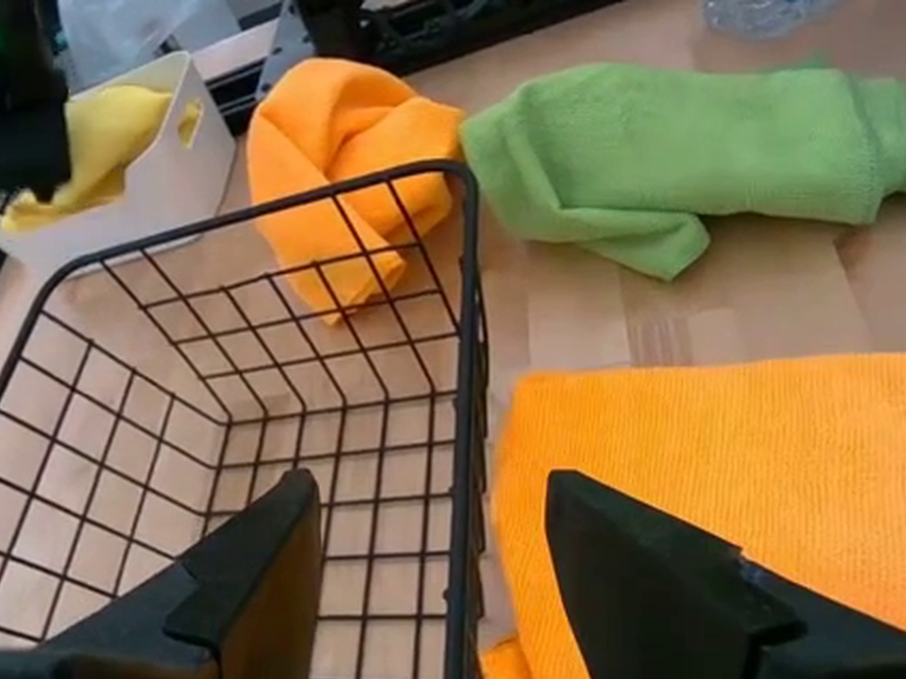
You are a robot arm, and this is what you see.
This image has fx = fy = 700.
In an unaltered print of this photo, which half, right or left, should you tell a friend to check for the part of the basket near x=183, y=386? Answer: left
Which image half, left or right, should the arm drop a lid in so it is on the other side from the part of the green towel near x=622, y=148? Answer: left
